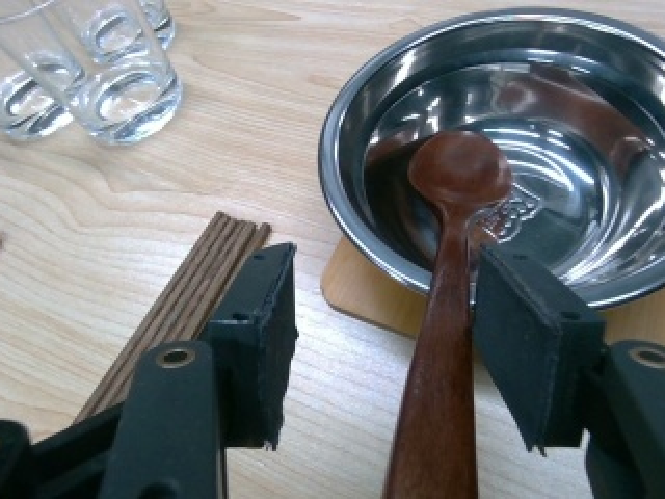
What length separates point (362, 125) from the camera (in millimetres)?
181

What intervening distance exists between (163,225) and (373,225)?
12.5 cm

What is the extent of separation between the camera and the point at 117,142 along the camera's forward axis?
0.269m

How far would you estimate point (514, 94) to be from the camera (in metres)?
0.192

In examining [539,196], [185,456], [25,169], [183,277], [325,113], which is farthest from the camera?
[25,169]

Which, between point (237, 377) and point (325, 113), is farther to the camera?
point (325, 113)

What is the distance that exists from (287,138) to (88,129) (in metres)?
0.120

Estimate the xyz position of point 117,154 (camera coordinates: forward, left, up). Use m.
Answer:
(0.269, 0.126, 0.056)

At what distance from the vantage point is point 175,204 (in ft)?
0.782

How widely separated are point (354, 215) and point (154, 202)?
13.9cm

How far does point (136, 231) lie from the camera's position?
0.770 feet

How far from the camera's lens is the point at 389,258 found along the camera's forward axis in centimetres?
13.6

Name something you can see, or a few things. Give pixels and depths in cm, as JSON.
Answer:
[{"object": "wooden coaster", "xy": [360, 285], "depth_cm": 18.7}, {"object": "brown wooden spoon", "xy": [454, 188], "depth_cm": 17.7}, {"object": "steel bowl", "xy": [626, 146], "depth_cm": 16.9}]

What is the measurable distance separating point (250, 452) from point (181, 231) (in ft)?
0.370

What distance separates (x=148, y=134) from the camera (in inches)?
10.64

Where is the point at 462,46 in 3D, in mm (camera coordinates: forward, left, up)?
(188, -55, 86)

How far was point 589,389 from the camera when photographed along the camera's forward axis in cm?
6.8

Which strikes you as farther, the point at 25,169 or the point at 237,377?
the point at 25,169
